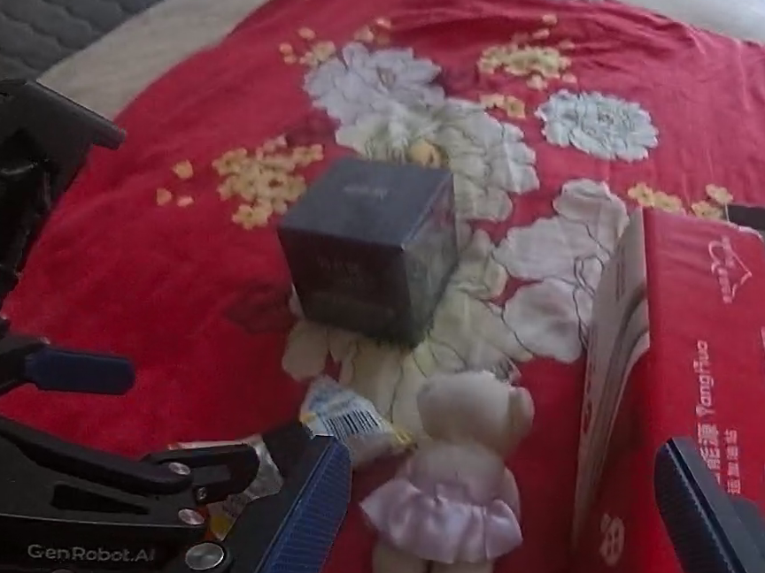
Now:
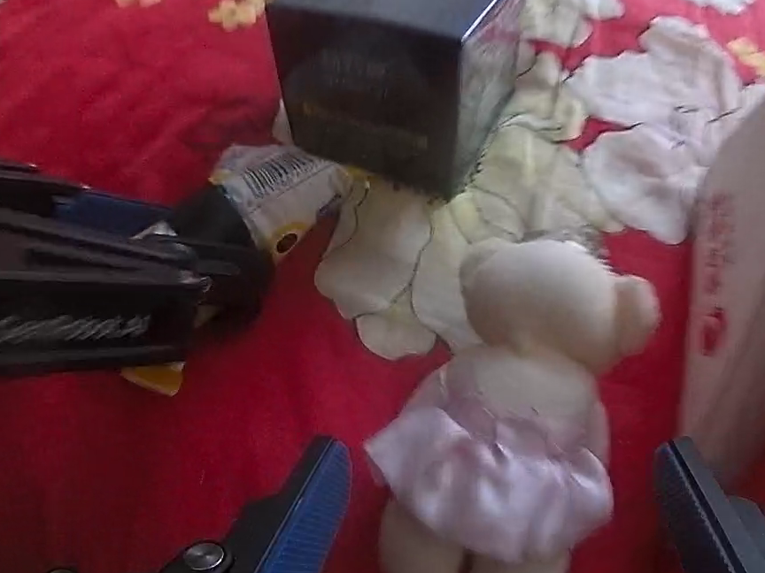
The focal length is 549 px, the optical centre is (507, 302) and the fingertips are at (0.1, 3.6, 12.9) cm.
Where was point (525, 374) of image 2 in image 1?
[453, 454]
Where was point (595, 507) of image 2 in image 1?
[507, 533]
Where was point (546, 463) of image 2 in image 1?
[468, 506]
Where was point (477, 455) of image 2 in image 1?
[425, 503]
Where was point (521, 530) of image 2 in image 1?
[454, 544]
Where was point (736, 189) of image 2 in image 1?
[600, 318]
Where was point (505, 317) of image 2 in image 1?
[441, 424]
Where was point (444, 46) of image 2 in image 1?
[392, 251]
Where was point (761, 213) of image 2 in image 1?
[606, 335]
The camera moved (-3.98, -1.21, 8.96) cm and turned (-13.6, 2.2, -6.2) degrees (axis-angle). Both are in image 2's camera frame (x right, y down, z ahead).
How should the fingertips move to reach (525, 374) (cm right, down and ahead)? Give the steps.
In image 1: (453, 454)
Lens distortion: small
Corrected for the turn = (453, 454) rotated by (13.6, -2.2, 6.2) degrees = (425, 313)
Shift in x = 425 - 525 = -100 px
Pixels from centre = 425 - 507 = -82 px
Depth = (focal length * move right - pixels from centre * move ahead) / shift = (549 * (-3.98) - (-82) * 8.96) / (-100) = (-2185.02 - (-734.72)) / (-100) = -1450.3 / (-100) = 14.5 cm
Right of the camera = (x - centre x) * depth / focal length = (525 - 507) * 14.5 / 549 = 0.5 cm
Down from the camera = (y - centre y) * depth / focal length = (374 - 302) * 14.5 / 549 = 1.9 cm
Offset = (right, down, depth) - fingertips = (0.5, 1.9, 14.5) - (0.1, 3.6, 12.9) = (0.4, -1.7, 1.6) cm
Between the fingers? no
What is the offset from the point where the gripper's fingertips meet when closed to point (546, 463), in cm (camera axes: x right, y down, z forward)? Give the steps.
In image 1: (468, 506)
Lens distortion: small
Corrected for the turn = (468, 506) rotated by (13.6, -2.2, 6.2) degrees = (436, 362)
Shift in x = 436 - 546 = -110 px
Pixels from centre = 436 - 507 = -71 px
Depth = (focal length * move right - pixels from centre * move ahead) / shift = (549 * (-3.98) - (-71) * 8.96) / (-110) = (-2185.02 - (-636.16)) / (-110) = -1548.86 / (-110) = 14.1 cm
Right of the camera ~ 1.0 cm
Down from the camera ~ 4.3 cm
Offset = (right, down, depth) - fingertips = (1.0, 4.3, 14.1) - (0.1, 3.6, 12.9) = (0.9, 0.7, 1.2) cm
Between the fingers? maybe
